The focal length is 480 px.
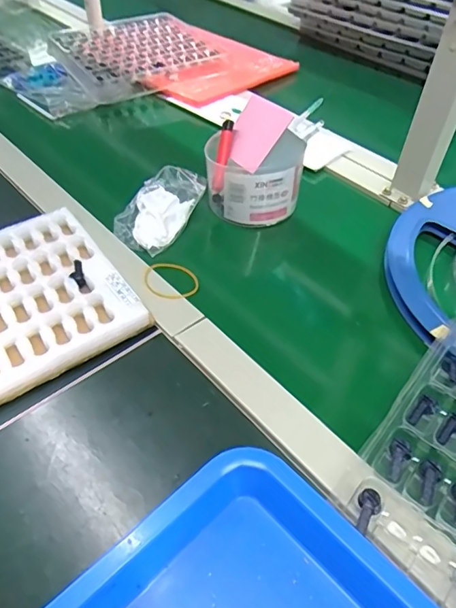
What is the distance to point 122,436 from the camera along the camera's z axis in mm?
379

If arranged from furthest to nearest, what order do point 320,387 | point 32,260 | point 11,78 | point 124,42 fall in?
point 320,387
point 124,42
point 11,78
point 32,260

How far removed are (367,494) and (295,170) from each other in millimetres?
352

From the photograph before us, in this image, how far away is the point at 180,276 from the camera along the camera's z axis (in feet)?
1.733

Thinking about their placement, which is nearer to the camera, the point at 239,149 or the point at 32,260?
the point at 32,260

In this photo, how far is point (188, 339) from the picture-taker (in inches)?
17.63

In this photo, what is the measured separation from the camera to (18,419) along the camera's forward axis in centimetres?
38.3

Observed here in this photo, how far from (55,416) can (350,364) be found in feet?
2.050

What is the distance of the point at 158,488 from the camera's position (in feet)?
1.158

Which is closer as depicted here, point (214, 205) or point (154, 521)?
point (154, 521)

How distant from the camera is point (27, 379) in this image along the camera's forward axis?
0.394 m

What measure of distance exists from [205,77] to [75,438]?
2.105 ft

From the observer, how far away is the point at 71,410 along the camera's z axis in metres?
0.393

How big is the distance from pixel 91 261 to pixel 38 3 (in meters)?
0.819

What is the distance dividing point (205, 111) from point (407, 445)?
0.581 m

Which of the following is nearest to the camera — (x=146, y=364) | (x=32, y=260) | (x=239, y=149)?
(x=146, y=364)

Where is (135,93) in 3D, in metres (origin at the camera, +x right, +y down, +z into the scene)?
(-0.148, -0.335, 0.767)

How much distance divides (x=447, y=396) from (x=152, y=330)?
257 mm

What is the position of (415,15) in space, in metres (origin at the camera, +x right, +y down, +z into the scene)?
(0.327, -0.502, 0.841)

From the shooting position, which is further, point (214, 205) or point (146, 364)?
point (214, 205)

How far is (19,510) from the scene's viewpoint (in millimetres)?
334

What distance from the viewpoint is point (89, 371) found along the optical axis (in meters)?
0.417

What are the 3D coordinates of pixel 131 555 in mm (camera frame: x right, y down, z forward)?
(-59, 153, 294)
